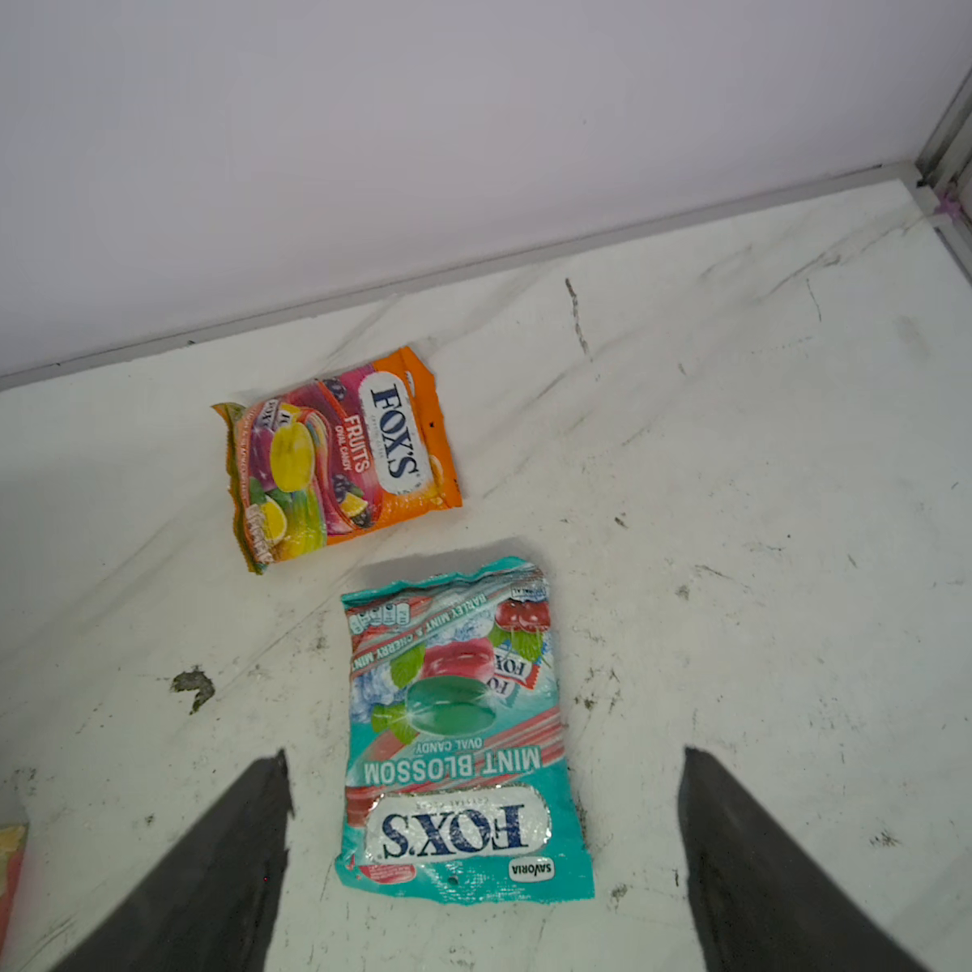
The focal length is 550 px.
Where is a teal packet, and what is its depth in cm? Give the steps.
Pixel: (460, 807)
Edge pixels: (349, 760), (562, 725)
Span in the image = sqrt((562 - 349)^2 + (760 - 725)^2) = 216 px
Real span ≈ 12.2 cm
Distance = focal length * real span / span in the image = 550 * 12.2 / 216 = 31.1 cm
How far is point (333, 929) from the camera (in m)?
0.30
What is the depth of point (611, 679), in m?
0.33
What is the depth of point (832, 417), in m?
0.37
